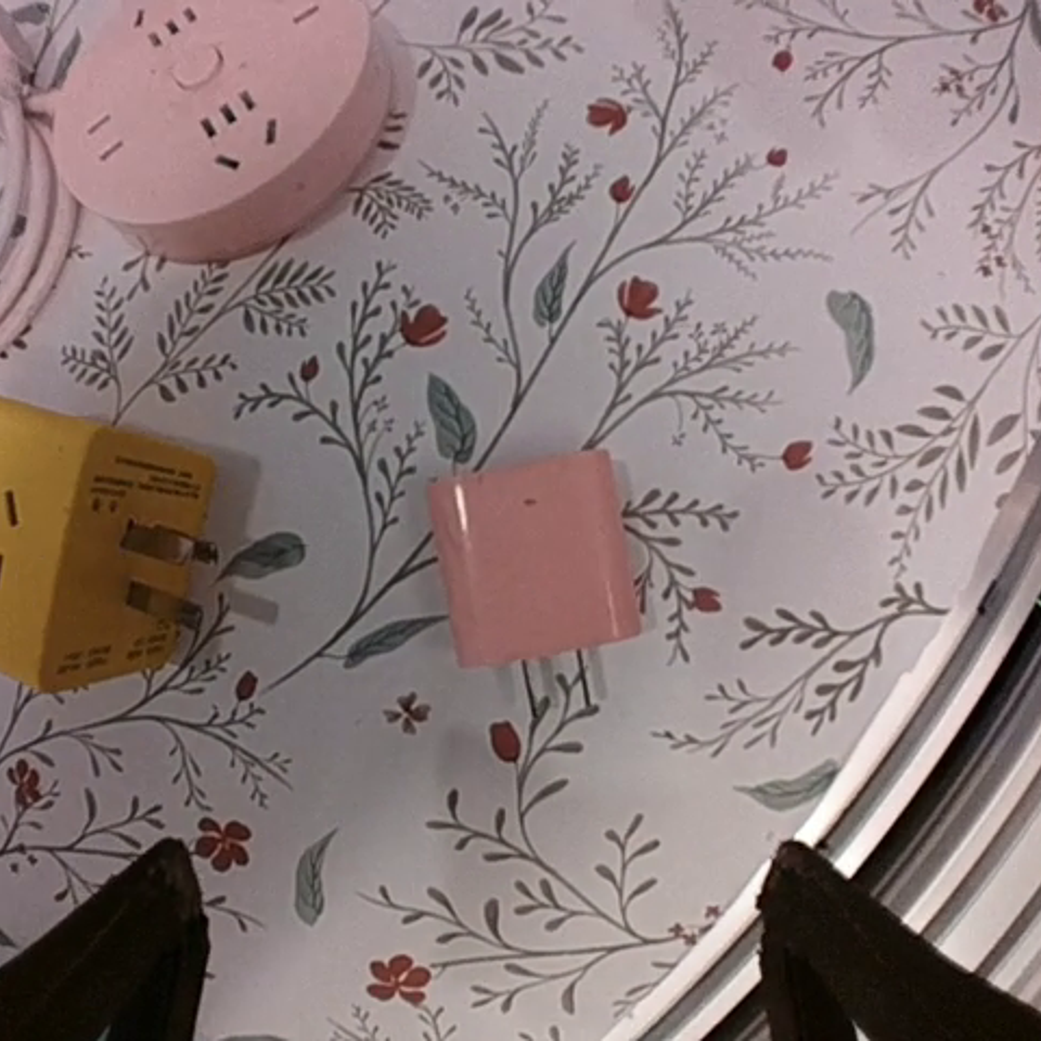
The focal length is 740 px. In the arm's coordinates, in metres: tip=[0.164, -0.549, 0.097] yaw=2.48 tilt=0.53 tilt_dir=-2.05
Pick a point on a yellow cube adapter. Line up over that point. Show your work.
Yellow cube adapter: at (46, 543)
Spot straight below the gripper: (516, 748)
Error right in the picture ≈ -0.092 m
Error up in the picture ≈ 0.049 m
Picture right, in the arm's axes = (cos(yaw), sin(yaw)) = (cos(2.48), sin(2.48)) = (-0.789, 0.614)
Picture up, in the arm's axes = (-sin(yaw), cos(yaw)) = (-0.614, -0.789)
Move = error right × picture right + error up × picture up = -0.092 × (-0.789, 0.614) + 0.049 × (-0.614, -0.789) = (0.043, -0.095) m
New position = tip + move = (0.164, -0.549) + (0.043, -0.095) = (0.207, -0.644) m
Length of the move = √(0.043² + (-0.095)²) = 0.104 m
Lined up before moving (within 0.02 m)? 0.104 ≥ 0.02, so no
